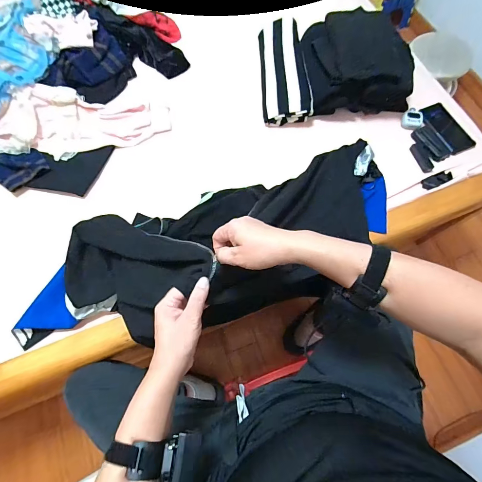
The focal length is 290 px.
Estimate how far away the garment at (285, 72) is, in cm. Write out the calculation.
Edges: (282, 17), (289, 123)
Real span parallel to the image plane ~ 30.9 cm
Span in pixels = sqrt((289 - 282)**2 + (123 - 17)**2) = 106 px
Distance = focal length * real span / span in pixels = 290 * 30.9 / 106 = 84.5 cm
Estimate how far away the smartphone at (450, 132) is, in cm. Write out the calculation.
Edges: (422, 108), (459, 153)
Real span parallel to the image plane ~ 16.2 cm
Span in pixels = sqrt((459 - 422)**2 + (153 - 108)**2) = 58 px
Distance = focal length * real span / span in pixels = 290 * 16.2 / 58 = 81.0 cm
